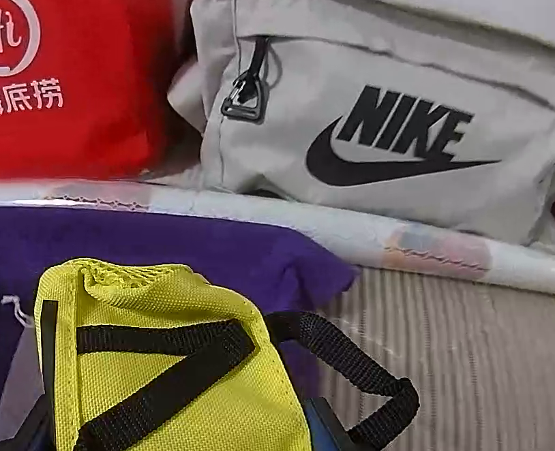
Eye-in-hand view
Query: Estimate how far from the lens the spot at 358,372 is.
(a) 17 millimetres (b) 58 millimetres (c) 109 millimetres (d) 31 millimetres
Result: c
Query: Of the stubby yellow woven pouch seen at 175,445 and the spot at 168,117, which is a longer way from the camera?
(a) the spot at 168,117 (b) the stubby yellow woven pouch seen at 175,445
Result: a
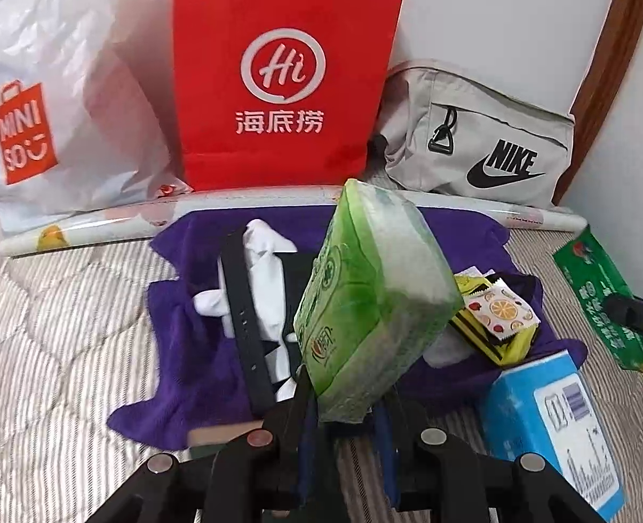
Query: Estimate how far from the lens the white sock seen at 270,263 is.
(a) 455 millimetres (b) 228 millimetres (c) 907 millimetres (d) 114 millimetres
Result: b
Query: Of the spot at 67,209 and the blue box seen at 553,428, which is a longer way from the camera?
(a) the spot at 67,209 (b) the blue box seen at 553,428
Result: a
